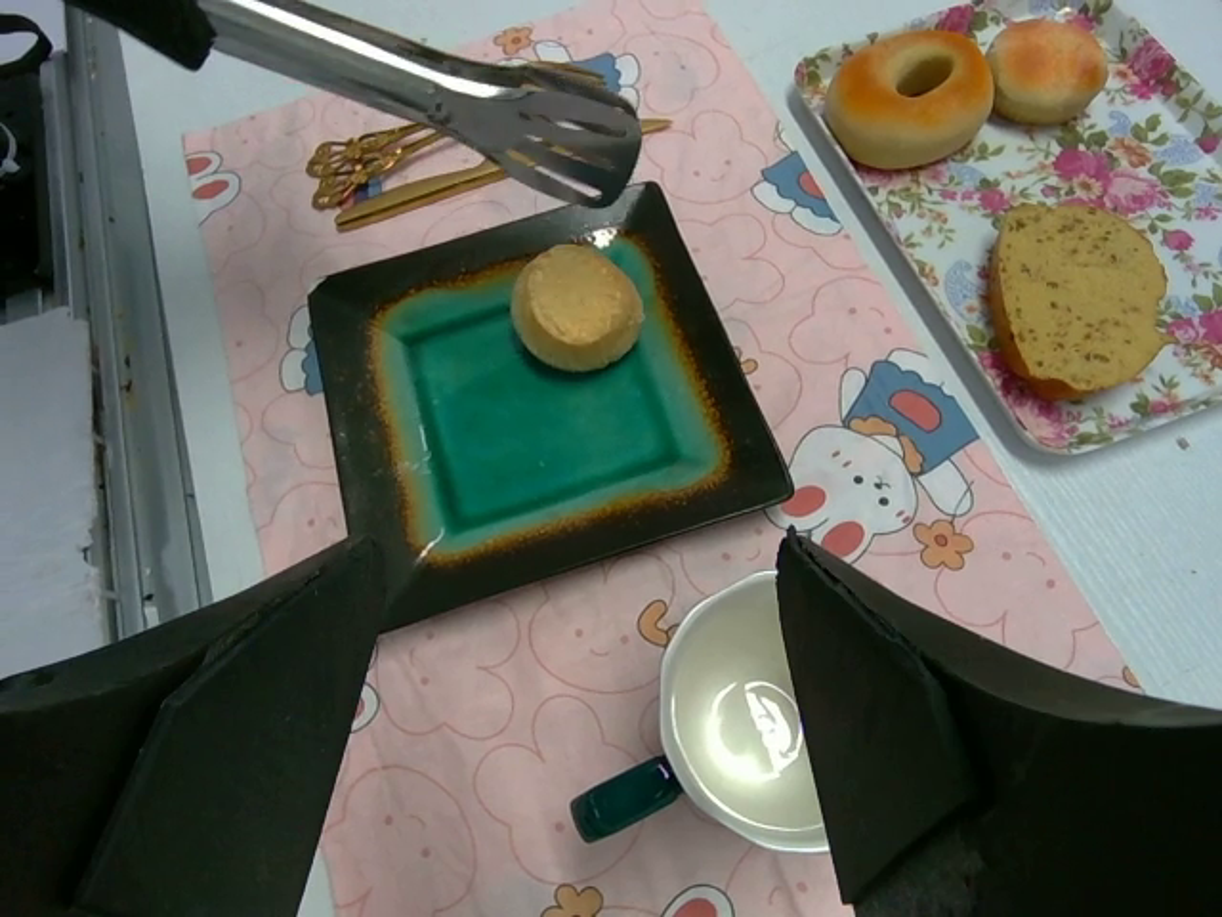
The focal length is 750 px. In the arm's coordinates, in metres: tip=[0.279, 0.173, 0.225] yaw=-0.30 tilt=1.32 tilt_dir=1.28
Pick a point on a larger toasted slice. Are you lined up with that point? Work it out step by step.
Larger toasted slice: at (1075, 276)
Spot straight below the gripper: (619, 698)
Offset right in the image ≈ 0.232 m
Offset up in the image ≈ 0.201 m
Image right, in the arm's axes = (cos(yaw), sin(yaw)) = (cos(-0.30), sin(-0.30)) = (0.955, -0.296)
Image up, in the arm's axes = (-sin(yaw), cos(yaw)) = (0.296, 0.955)
Move = offset right · image right + offset up · image up = 0.232 · (0.955, -0.296) + 0.201 · (0.296, 0.955) = (0.281, 0.123) m
Target = tip + move = (0.279, 0.173) + (0.281, 0.123) = (0.560, 0.296) m
Distance to move = √(0.281² + 0.123²) = 0.307 m
Lined up (within 0.02 m)? 0.307 ≥ 0.02, so no
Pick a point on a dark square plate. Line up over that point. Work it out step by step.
Dark square plate: at (506, 467)
Spot straight below the gripper: (619, 698)
Offset right in the image ≈ -0.056 m
Offset up in the image ≈ 0.111 m
Image right, in the arm's axes = (cos(yaw), sin(yaw)) = (cos(-0.30), sin(-0.30)) = (0.955, -0.296)
Image up, in the arm's axes = (-sin(yaw), cos(yaw)) = (0.296, 0.955)
Move = offset right · image right + offset up · image up = -0.056 · (0.955, -0.296) + 0.111 · (0.296, 0.955) = (-0.021, 0.123) m
Target = tip + move = (0.279, 0.173) + (-0.021, 0.123) = (0.258, 0.296) m
Distance to move = √((-0.021)² + 0.123²) = 0.125 m
Already lined up (within 0.02 m)? 0.125 ≥ 0.02, so no
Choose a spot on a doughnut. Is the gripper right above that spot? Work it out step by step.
Doughnut: at (909, 96)
Spot straight below the gripper: (619, 698)
Offset right in the image ≈ 0.172 m
Offset up in the image ≈ 0.337 m
Image right, in the arm's axes = (cos(yaw), sin(yaw)) = (cos(-0.30), sin(-0.30)) = (0.955, -0.296)
Image up, in the arm's axes = (-sin(yaw), cos(yaw)) = (0.296, 0.955)
Move = offset right · image right + offset up · image up = 0.172 · (0.955, -0.296) + 0.337 · (0.296, 0.955) = (0.264, 0.271) m
Target = tip + move = (0.279, 0.173) + (0.264, 0.271) = (0.543, 0.444) m
Distance to move = √(0.264² + 0.271²) = 0.378 m
Lined up (within 0.02 m)? 0.378 ≥ 0.02, so no
